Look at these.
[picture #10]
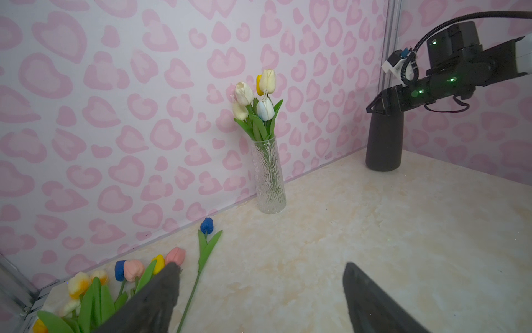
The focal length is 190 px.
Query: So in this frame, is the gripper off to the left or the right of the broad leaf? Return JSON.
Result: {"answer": "right"}
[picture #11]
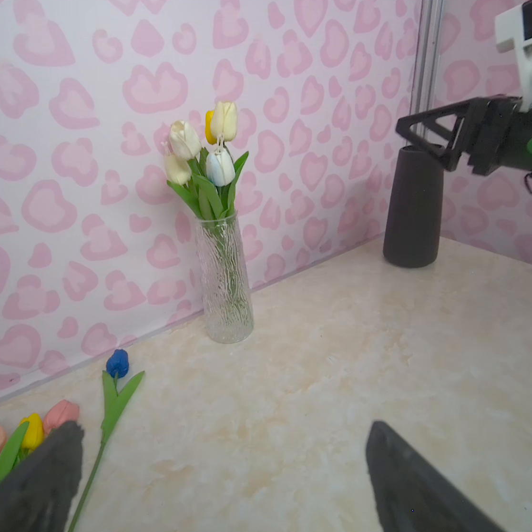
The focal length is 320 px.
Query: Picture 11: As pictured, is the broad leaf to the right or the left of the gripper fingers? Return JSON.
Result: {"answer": "left"}
